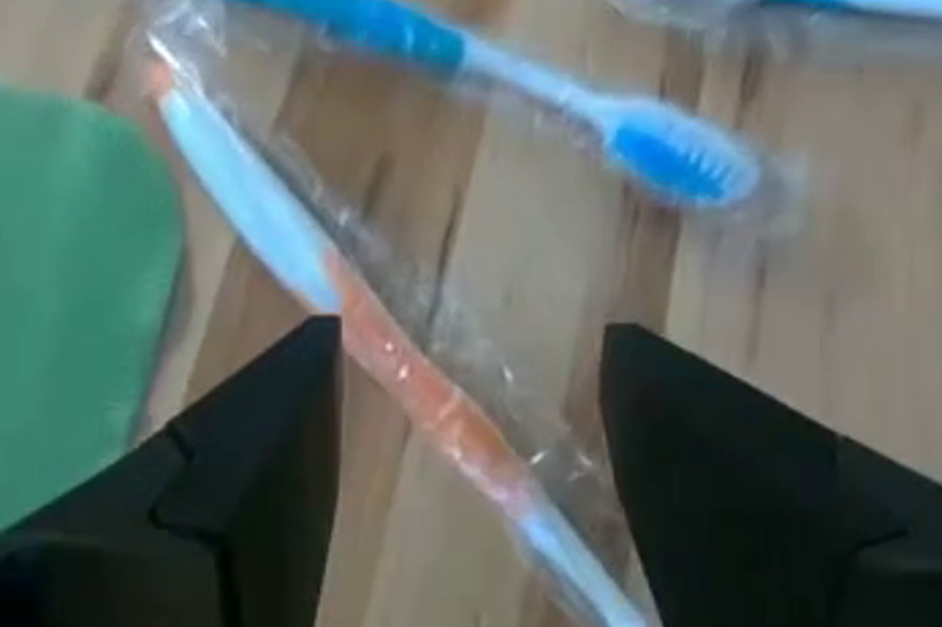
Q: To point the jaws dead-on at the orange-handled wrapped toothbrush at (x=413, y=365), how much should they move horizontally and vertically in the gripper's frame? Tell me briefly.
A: The gripper should go 0.5 cm left and 3.8 cm down.
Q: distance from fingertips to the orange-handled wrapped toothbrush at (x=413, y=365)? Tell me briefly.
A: Estimated at 8.2 cm.
